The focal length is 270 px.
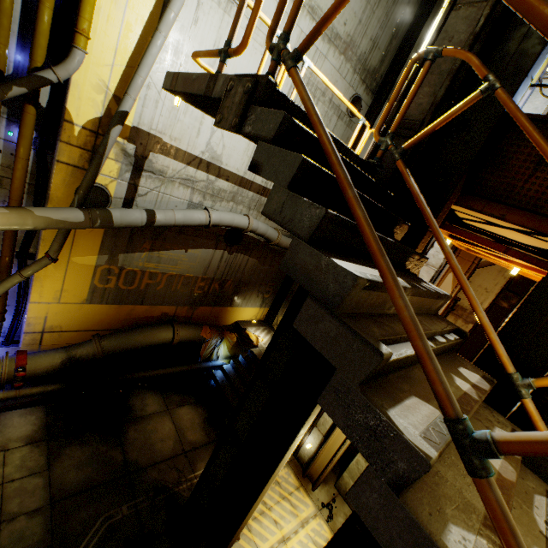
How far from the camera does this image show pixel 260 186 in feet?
33.4

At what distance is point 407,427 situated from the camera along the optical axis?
1.27 metres

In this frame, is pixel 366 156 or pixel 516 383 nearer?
pixel 516 383

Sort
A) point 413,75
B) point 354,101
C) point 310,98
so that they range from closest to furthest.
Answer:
point 310,98 < point 413,75 < point 354,101

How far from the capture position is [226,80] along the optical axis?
262 cm

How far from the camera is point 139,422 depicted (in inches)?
316

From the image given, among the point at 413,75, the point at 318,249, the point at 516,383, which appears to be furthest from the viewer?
the point at 413,75

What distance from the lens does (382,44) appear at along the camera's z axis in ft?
33.4

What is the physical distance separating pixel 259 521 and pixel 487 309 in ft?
27.9

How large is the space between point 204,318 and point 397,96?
34.4 feet

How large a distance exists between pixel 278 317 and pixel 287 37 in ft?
40.8

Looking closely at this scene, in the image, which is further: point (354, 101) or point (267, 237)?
point (354, 101)

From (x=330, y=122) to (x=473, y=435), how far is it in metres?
11.6

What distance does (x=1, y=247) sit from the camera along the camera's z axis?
705cm

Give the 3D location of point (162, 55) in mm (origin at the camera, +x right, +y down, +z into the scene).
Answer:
(-2715, -5315, 6656)

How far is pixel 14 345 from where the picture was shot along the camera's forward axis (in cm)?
839

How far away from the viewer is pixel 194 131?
26.0 ft

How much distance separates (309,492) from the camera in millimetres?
8328

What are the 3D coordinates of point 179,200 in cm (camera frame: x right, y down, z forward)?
(-300, -232, 868)

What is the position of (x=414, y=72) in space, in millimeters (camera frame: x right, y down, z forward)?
(1848, -2646, 3596)

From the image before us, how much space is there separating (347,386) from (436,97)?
3753 millimetres

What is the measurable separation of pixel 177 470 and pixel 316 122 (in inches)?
345

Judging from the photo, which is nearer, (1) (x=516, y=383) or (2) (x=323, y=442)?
(1) (x=516, y=383)
